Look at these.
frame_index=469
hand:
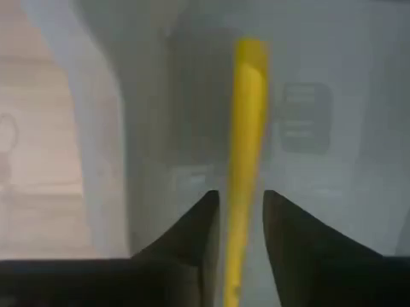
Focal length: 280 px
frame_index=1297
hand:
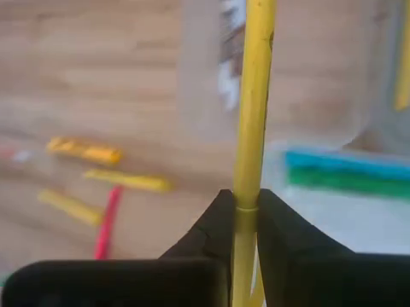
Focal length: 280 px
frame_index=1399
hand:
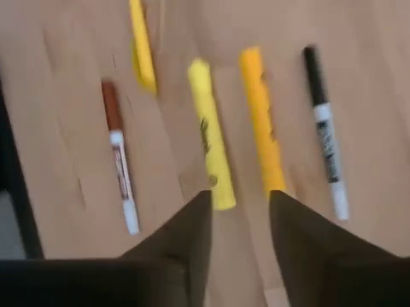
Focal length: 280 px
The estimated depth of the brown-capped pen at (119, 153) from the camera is twenty-four centimetres.
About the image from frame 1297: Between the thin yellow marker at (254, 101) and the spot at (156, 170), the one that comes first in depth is the thin yellow marker at (254, 101).
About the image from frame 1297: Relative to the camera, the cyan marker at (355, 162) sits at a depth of twenty-three centimetres.
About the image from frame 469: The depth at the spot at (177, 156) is thirteen centimetres.
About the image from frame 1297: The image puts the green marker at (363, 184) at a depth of twenty-three centimetres.
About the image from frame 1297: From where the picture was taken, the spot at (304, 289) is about six centimetres away.
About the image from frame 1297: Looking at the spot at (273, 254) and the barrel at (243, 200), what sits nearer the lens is the spot at (273, 254).
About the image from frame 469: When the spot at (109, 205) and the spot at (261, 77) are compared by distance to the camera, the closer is the spot at (261, 77).
